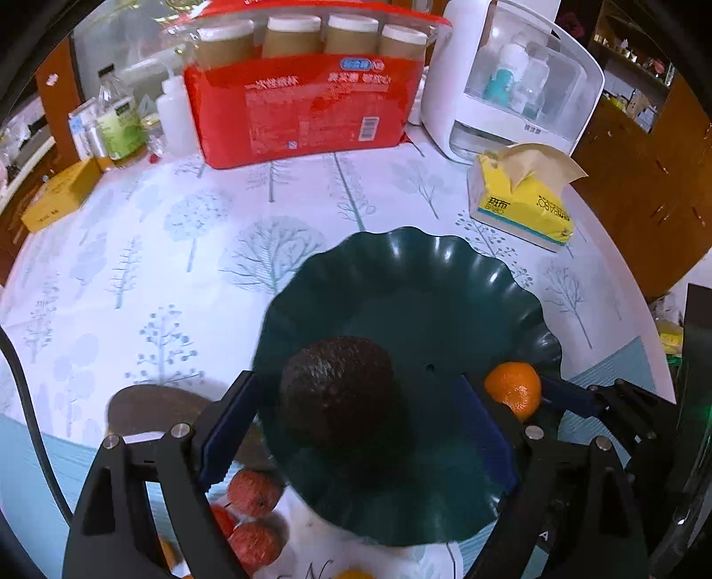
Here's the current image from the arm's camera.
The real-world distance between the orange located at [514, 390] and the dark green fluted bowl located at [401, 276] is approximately 12.7 centimeters.
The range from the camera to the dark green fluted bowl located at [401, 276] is 22.5 centimeters.
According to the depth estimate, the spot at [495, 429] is 7.4 centimeters from the camera.
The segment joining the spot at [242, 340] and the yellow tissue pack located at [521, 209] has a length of 31.0 centimeters.
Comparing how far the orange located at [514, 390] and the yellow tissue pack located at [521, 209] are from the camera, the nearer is the orange.
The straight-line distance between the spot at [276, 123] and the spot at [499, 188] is 26.3 centimeters.
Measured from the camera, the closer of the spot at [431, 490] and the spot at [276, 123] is the spot at [431, 490].
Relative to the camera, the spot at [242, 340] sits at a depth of 19.2 centimeters.
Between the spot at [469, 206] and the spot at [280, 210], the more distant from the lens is the spot at [469, 206].
